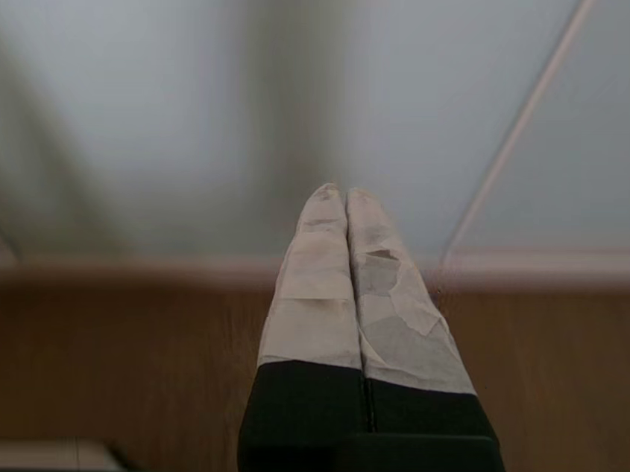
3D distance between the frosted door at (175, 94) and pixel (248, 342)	20.1 inches
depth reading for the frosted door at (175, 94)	23.0 inches
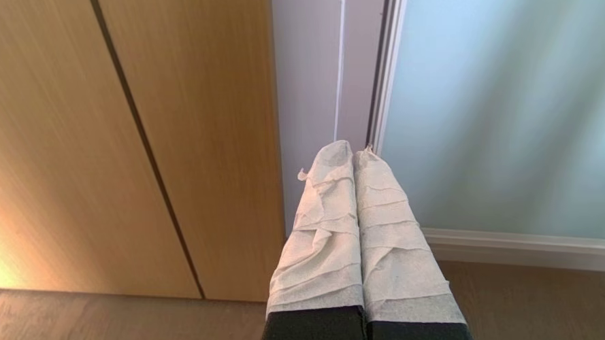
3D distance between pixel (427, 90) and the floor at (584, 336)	22.5 inches
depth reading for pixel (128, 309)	33.5 inches
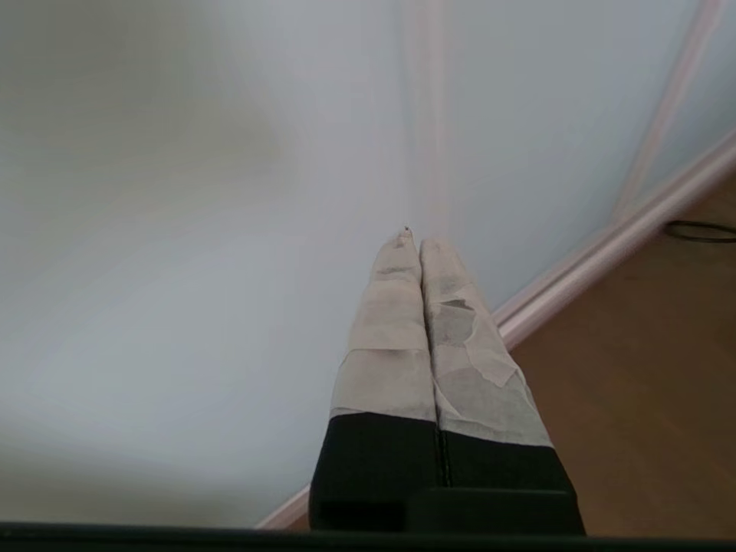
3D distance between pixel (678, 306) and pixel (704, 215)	11.6 inches
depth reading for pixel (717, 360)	39.9 inches
